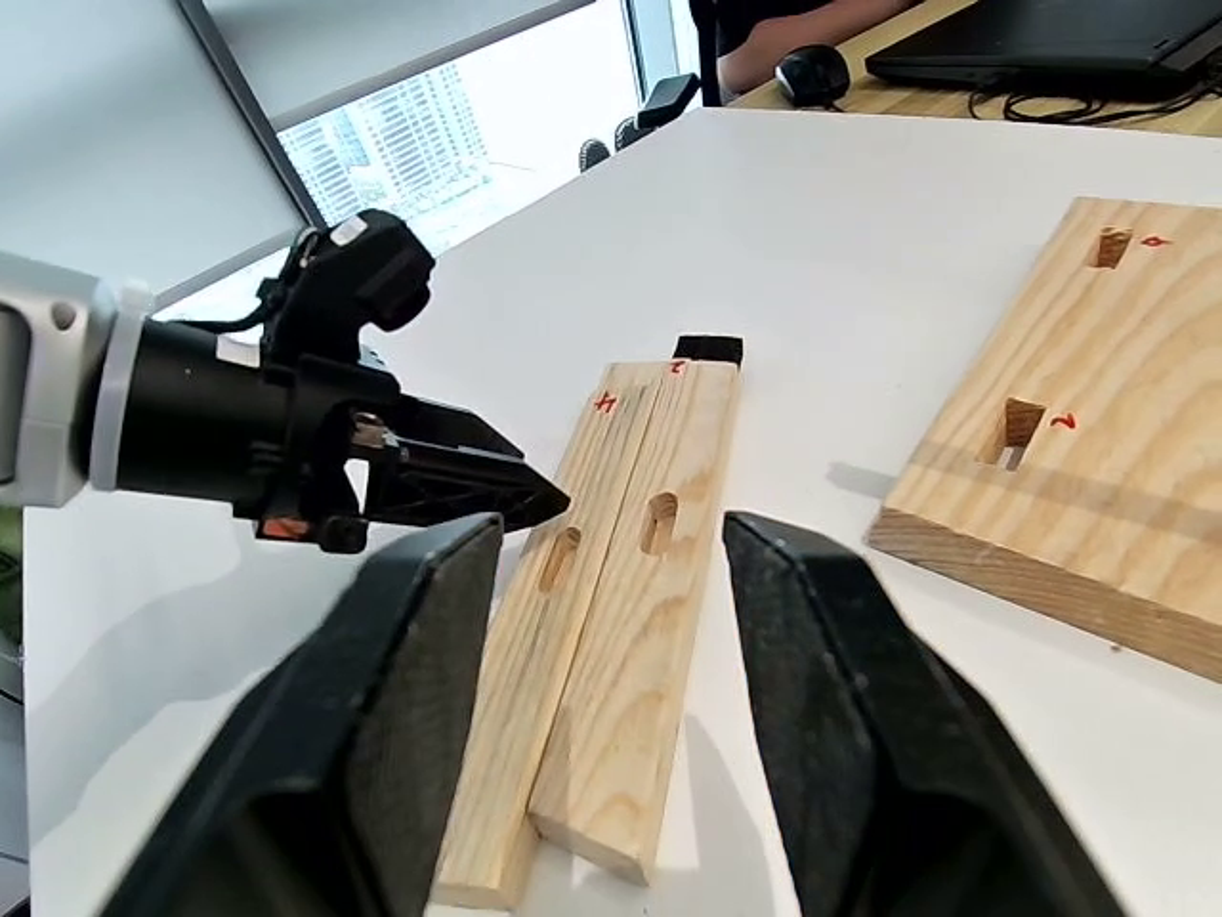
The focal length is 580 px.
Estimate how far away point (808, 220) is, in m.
0.400
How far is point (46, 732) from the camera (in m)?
0.255
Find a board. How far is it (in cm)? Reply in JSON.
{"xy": [604, 772], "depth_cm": 16.6}
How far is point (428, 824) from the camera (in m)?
0.071
